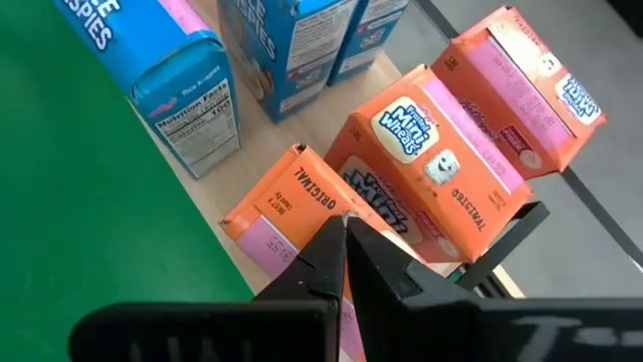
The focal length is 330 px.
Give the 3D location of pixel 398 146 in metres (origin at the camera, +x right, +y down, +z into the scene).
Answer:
(0.029, -0.013, 0.124)

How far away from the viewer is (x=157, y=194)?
1.180 ft

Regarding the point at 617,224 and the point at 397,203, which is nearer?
the point at 397,203

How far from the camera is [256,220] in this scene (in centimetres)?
11.7

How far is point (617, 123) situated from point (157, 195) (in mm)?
2080

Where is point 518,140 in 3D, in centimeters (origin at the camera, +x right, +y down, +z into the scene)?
(9.0, -1.8, 14.8)

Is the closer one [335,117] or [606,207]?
[335,117]

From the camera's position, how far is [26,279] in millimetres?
317

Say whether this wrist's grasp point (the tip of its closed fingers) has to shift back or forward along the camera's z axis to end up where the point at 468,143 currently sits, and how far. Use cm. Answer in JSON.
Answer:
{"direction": "forward", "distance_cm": 2.0}

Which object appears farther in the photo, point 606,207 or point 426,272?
point 606,207

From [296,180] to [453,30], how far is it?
172.9cm

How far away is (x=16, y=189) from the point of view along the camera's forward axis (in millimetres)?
335

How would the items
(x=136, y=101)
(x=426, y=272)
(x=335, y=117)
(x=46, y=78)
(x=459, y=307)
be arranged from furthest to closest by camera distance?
(x=46, y=78) → (x=335, y=117) → (x=136, y=101) → (x=426, y=272) → (x=459, y=307)

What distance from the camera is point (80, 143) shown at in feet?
1.175

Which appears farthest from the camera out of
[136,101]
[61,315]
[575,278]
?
[575,278]

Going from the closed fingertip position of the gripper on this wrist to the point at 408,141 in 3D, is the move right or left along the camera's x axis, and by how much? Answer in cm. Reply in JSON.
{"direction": "right", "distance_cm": 2.3}

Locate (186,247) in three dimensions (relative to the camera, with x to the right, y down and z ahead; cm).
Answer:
(-14.5, 7.2, 35.2)

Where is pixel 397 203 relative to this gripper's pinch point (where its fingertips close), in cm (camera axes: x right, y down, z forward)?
(2.2, -0.9, 3.2)

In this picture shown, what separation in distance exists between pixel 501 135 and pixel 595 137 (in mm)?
1873

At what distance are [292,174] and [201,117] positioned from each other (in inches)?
2.53

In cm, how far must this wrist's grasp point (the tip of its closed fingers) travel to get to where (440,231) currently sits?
4.0

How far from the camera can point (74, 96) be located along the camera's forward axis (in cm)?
37.0

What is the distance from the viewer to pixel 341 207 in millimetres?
116

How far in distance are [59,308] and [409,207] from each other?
14.22 inches

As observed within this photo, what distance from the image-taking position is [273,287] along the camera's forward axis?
63 millimetres

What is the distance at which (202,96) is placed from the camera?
0.139m

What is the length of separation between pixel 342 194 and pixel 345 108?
159 millimetres
